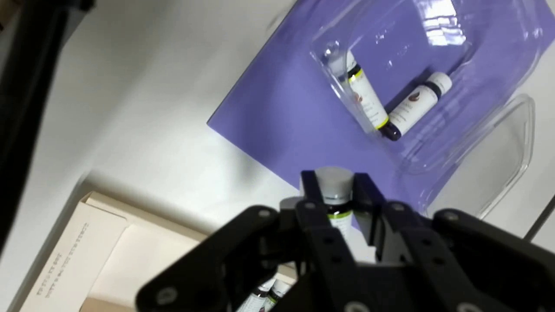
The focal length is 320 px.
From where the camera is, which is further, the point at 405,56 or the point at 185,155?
the point at 405,56

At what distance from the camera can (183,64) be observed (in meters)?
0.25

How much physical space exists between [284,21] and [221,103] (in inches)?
3.38

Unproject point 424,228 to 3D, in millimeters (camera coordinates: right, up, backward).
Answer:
(48, -24, -105)

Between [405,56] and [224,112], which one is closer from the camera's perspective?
[224,112]

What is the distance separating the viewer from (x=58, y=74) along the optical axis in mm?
223

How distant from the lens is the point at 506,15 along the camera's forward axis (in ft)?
1.10

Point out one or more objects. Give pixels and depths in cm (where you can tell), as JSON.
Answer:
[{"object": "clear container", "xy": [442, 30]}, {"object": "lid", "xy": [494, 164], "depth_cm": 38.6}, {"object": "mat", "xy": [275, 125], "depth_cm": 28.2}, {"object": "bottle", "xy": [341, 219], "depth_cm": 16.2}]

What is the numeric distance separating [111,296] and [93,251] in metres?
0.05

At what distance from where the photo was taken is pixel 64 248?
0.24 m

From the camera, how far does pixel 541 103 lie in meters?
0.39

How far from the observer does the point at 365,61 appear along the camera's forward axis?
0.969 ft

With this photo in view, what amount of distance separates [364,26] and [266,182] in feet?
0.55

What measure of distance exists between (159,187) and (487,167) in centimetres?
36.9

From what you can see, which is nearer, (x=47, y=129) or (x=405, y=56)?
(x=47, y=129)

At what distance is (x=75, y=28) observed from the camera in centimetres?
21.9

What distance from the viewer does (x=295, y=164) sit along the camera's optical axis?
0.976 feet

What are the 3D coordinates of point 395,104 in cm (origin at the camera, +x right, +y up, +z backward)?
(11.6, 5.3, -31.8)
